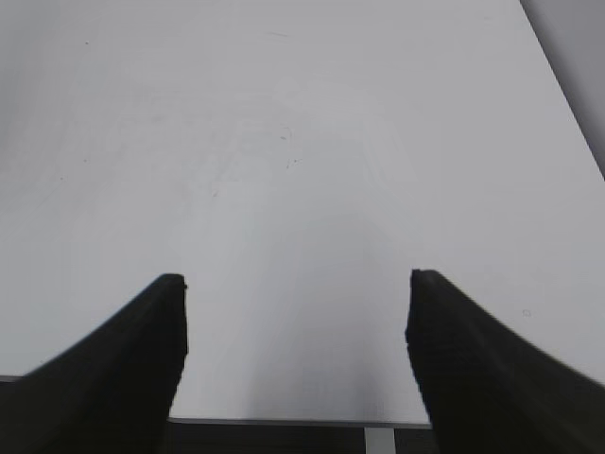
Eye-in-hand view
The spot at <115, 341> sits 9 cm from the camera.
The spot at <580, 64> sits 55 cm from the camera.
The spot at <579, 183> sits 45 cm from the camera.
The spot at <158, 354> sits 10 cm from the camera.
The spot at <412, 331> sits 12 cm from the camera.
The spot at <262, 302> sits 37 cm from the camera.
